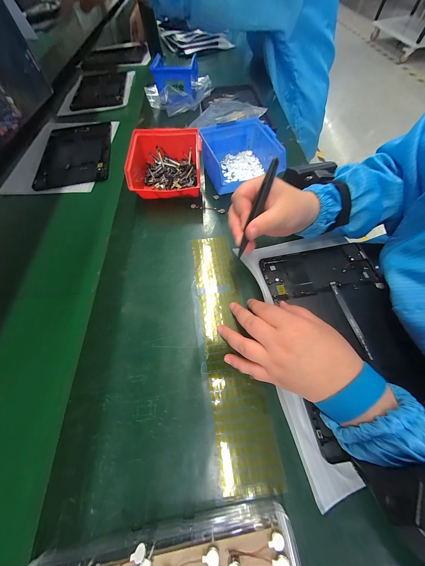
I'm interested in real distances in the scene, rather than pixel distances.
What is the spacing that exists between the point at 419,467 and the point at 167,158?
49.4cm

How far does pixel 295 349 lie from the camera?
169mm

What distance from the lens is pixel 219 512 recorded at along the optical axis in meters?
0.16

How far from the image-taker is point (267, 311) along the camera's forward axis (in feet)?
0.65

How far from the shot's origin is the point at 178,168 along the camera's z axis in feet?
1.15

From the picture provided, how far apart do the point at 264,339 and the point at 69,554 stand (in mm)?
236

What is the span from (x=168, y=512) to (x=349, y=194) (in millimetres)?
400

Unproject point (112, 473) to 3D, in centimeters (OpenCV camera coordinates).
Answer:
(-9.6, 18.4, 17.2)

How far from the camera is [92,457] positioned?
17.7 centimetres

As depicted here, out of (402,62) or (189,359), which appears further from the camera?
(402,62)

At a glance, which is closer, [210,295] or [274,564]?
[274,564]

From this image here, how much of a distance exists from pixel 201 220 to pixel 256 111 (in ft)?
1.08

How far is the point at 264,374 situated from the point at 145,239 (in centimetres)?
26.4

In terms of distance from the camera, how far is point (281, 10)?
1.332 ft

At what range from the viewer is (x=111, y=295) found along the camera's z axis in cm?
25.4

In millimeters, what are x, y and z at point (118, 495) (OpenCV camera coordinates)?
(-87, 197, 165)

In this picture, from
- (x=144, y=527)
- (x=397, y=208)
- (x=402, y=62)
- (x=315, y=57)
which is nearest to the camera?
(x=144, y=527)

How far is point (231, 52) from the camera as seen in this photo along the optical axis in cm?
69.4

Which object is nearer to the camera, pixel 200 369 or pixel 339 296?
pixel 200 369

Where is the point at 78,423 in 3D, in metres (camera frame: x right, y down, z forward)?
(-0.141, 0.148, 0.189)

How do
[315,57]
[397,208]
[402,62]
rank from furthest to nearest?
[402,62] → [315,57] → [397,208]

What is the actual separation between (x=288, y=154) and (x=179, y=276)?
379mm

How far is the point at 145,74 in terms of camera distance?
603 millimetres
